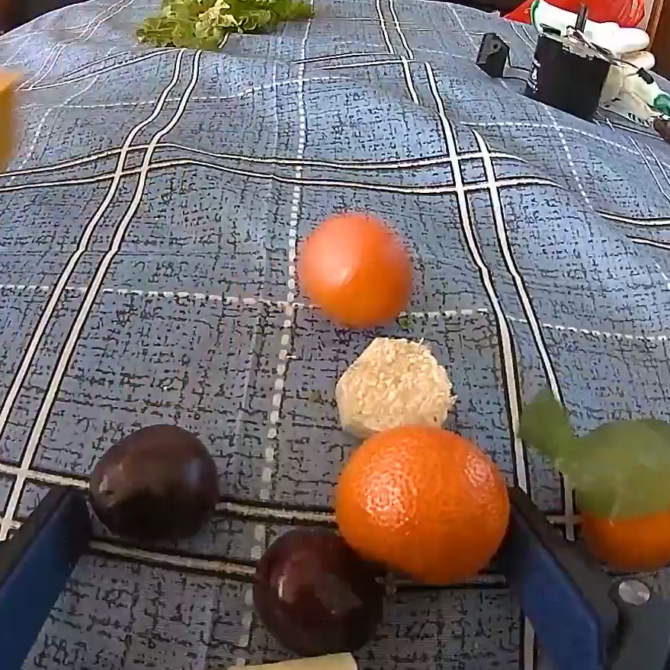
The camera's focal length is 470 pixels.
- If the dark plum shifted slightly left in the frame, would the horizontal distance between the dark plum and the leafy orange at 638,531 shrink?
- No
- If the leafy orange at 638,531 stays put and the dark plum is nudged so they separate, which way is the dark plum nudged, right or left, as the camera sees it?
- Left
